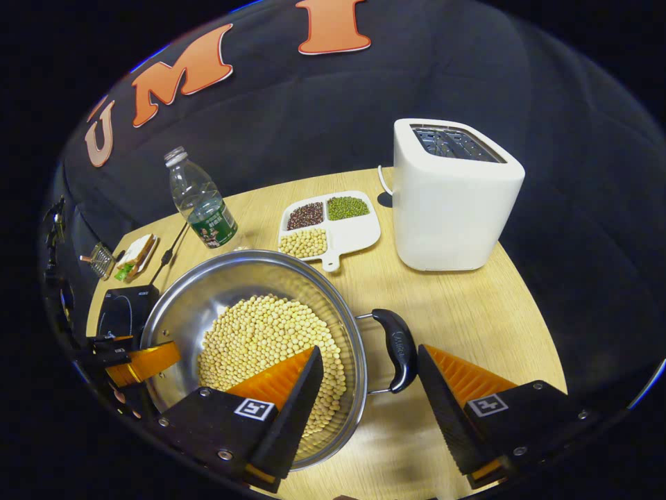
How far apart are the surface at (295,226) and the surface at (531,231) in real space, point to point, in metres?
0.643
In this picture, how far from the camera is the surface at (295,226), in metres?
0.367
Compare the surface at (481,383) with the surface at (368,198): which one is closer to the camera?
surface at (481,383)
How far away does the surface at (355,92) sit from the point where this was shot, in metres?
0.396
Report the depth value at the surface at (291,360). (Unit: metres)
0.122
